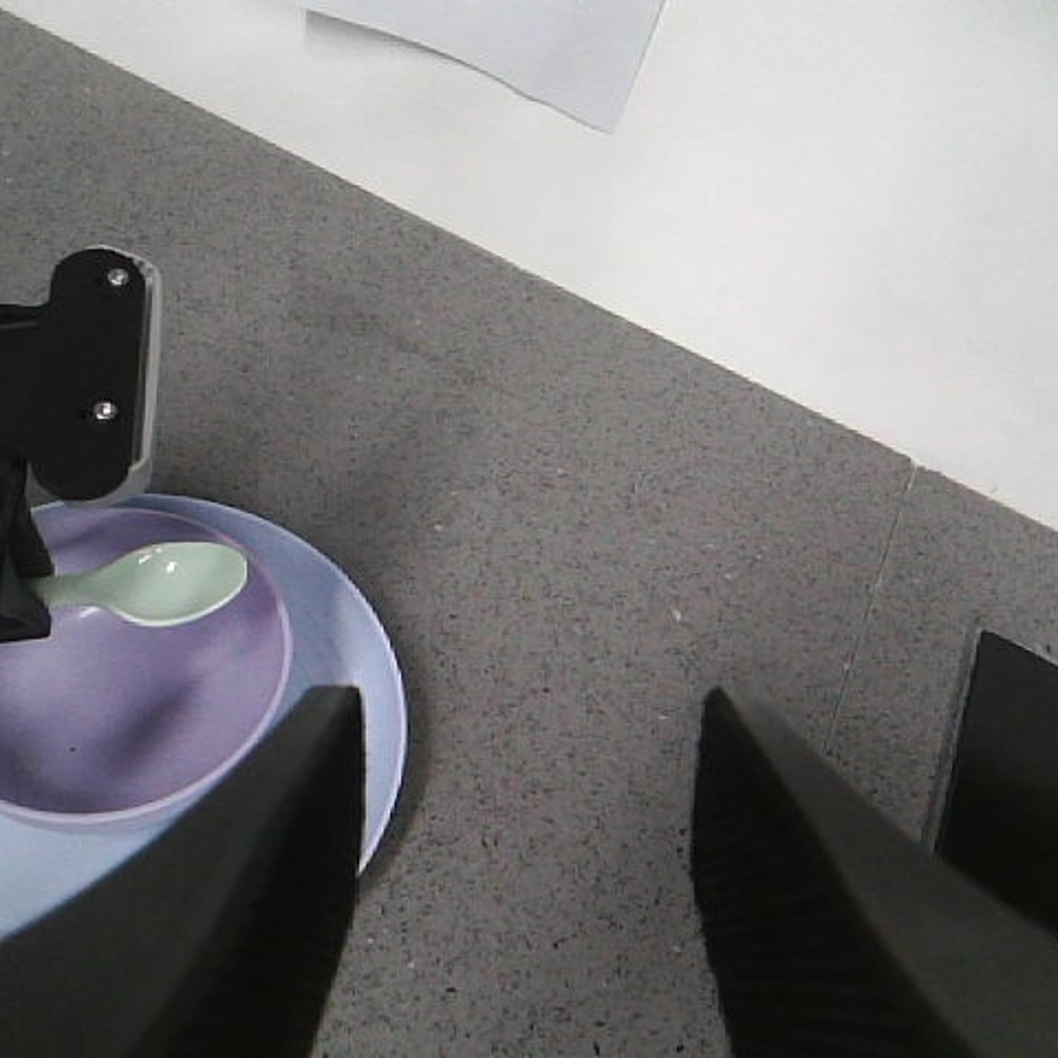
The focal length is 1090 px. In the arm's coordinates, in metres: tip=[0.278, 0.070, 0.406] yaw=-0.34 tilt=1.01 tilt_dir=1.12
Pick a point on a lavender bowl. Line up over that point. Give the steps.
Lavender bowl: pixel (106, 721)
Going straight down, the gripper lands: below the image
Gap right in the image ≈ -0.109 m
Gap up in the image ≈ 0.141 m
Image right, in the arm's axes = (cos(yaw), sin(yaw)) = (cos(-0.34), sin(-0.34)) = (0.943, -0.333)
Image up, in the arm's axes = (-sin(yaw), cos(yaw)) = (0.333, 0.943)
Move = gap right × image right + gap up × image up = -0.109 × (0.943, -0.333) + 0.141 × (0.333, 0.943) = (-0.056, 0.169) m
New position = tip + move = (0.278, 0.070) + (-0.056, 0.169) = (0.222, 0.239) m
Length of the move = √((-0.056)² + 0.169²) = 0.178 m
Lined up before the move (within 0.02 m)? 0.178 ≥ 0.02, so no
